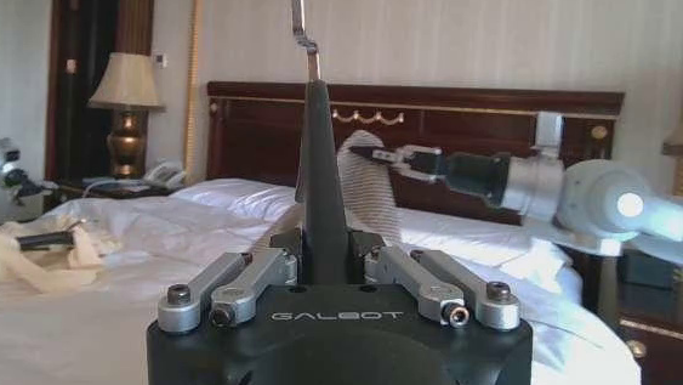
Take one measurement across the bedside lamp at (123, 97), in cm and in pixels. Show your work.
True span ~ 62.4 cm
Edge pixels: (112, 54), (140, 157)
Span in pixels = sqrt((140 - 112)**2 + (157 - 54)**2) = 107 px
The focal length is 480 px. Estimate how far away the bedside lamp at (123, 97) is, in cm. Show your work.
Depth = focal length * true span / span in pixels = 480 * 62.4 / 107 = 279.9 cm
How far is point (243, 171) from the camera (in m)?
2.581
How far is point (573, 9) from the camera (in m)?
1.817
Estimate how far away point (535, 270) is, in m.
1.474
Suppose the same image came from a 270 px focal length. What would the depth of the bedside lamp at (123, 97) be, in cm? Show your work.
Depth = focal length * true span / span in pixels = 270 * 62.4 / 107 = 157.5 cm
